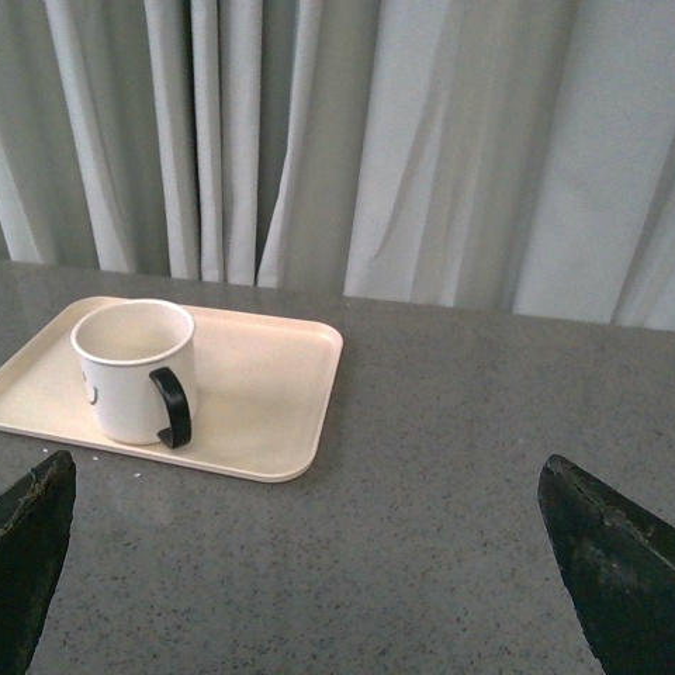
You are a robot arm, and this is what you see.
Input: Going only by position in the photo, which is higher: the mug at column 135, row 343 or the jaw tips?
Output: the mug at column 135, row 343
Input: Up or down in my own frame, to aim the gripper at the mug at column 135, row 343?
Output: down
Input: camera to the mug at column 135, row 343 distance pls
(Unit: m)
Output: 0.475 m
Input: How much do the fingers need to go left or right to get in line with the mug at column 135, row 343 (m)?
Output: 0.116 m left
